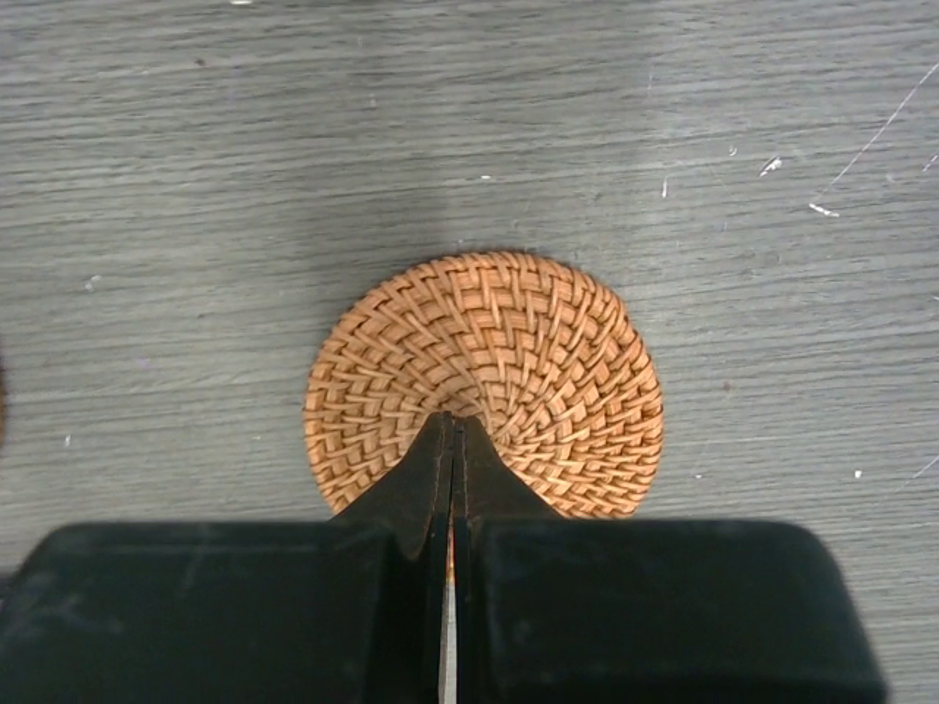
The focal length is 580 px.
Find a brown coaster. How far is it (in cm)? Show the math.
Position in the image: (506, 338)
Opposite edges: (311, 379), (660, 387)
Size in pixels = sqrt((660 - 311)^2 + (387 - 379)^2) = 349 px
True size: about 9.1 cm
Distance from the camera = focal length * true size / size in pixels = 580 * 9.1 / 349 = 15.1 cm
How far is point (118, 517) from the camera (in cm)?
16.8
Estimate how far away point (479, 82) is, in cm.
12.9
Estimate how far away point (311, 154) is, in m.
0.13
